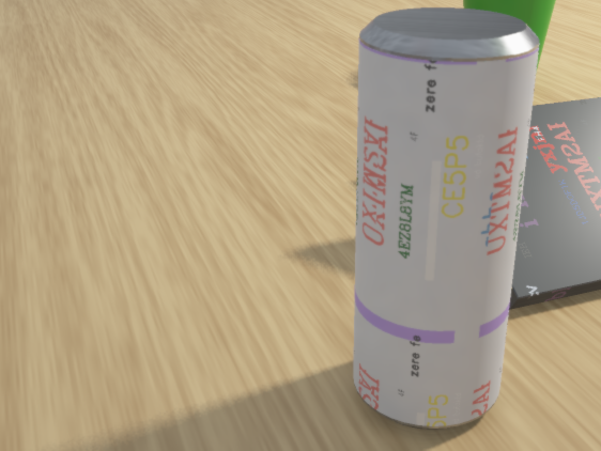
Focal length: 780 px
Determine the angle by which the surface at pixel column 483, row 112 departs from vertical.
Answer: 0 deg.
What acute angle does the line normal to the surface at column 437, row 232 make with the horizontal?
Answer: 0 deg.
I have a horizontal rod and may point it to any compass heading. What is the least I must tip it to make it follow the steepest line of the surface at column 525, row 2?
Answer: 82 deg.
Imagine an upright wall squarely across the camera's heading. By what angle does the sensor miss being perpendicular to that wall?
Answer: 63 deg.
